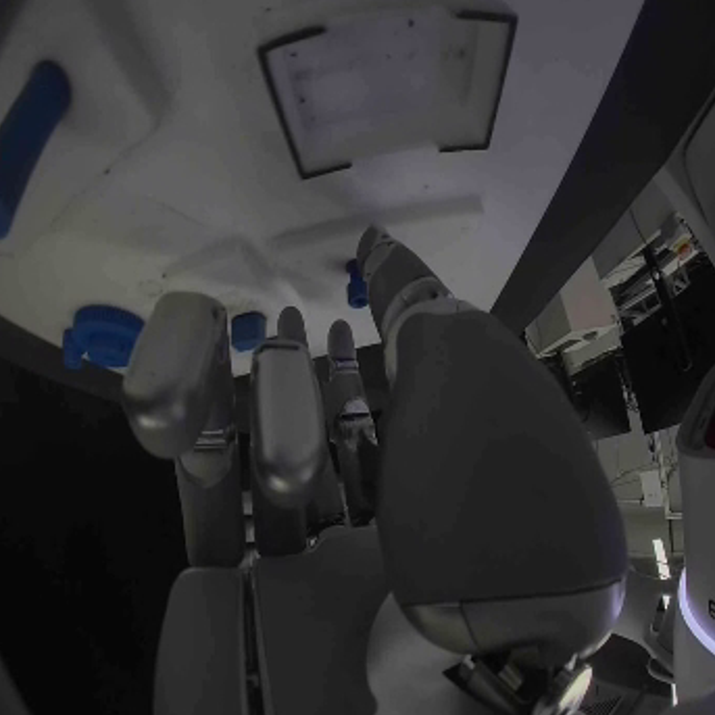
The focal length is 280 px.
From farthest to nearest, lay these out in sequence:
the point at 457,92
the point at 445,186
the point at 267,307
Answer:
the point at 267,307, the point at 445,186, the point at 457,92

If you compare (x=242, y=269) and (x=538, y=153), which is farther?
(x=242, y=269)

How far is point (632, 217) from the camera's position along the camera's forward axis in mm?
616

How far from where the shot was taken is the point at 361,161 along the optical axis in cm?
8.7

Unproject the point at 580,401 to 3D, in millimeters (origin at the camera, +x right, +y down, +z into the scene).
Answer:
(1336, 215, 1339)

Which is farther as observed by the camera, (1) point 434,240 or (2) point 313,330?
(2) point 313,330

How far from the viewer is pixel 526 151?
103 millimetres

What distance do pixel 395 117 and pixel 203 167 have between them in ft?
0.25

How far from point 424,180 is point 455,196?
21 mm

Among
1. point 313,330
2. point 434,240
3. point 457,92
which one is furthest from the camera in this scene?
point 313,330

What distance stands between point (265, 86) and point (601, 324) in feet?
5.96

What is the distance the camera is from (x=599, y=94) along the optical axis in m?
0.07

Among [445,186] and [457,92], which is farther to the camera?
[445,186]

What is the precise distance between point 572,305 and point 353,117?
1.61m

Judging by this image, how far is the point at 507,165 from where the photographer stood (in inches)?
4.37

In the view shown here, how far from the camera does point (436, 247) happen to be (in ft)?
0.49

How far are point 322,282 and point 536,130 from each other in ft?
0.44

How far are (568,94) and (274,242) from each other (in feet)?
0.49

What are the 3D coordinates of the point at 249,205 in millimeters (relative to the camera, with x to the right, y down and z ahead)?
(-50, -54, 116)

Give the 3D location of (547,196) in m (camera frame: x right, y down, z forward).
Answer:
(0.109, -0.077, 0.130)

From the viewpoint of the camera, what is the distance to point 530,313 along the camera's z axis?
297mm

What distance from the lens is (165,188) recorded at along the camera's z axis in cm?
9.6

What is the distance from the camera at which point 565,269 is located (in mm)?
215
